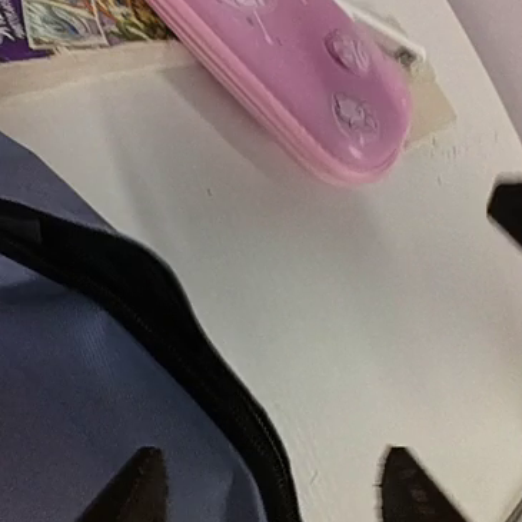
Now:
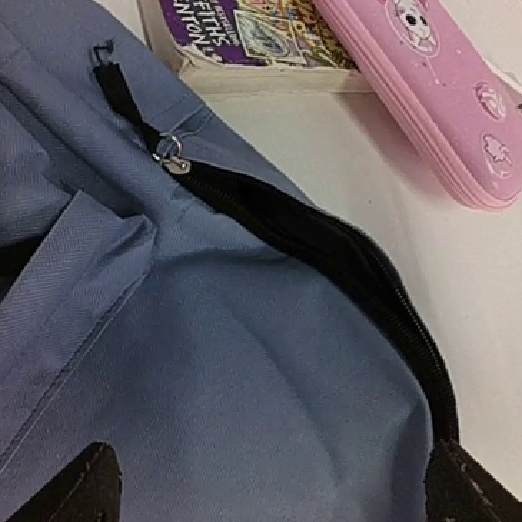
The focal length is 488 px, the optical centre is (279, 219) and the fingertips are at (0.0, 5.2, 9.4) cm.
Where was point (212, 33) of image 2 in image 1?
out of view
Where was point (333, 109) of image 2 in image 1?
[157, 90]
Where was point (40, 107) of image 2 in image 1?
out of view
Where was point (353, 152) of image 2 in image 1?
[184, 136]
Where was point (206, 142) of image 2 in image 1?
out of view
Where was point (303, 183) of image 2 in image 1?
[116, 184]
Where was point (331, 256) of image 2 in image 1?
[115, 285]
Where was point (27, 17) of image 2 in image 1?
out of view
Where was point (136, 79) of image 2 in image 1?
out of view
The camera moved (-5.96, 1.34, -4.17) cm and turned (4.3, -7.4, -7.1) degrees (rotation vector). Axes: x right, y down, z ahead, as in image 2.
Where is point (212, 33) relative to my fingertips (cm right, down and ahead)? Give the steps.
Match in image 1: out of view, so can't triangulate
Depth by eye: about 24.6 cm
Right of the camera: about -3.6 cm
Down from the camera: about -9.9 cm
Offset = (right, down, depth) - fingertips = (-3.6, -9.9, 24.6) - (0.0, 5.2, 9.4) = (-3.6, -15.1, 15.2) cm
Between the fingers? no
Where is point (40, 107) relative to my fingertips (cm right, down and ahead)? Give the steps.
Match in image 1: out of view, so can't triangulate
Depth by eye: about 18.0 cm
Right of the camera: about -9.8 cm
Down from the camera: about -4.6 cm
Offset = (right, down, depth) - fingertips = (-9.8, -4.6, 18.0) - (0.0, 5.2, 9.4) = (-9.8, -9.8, 8.6) cm
Between the fingers? no
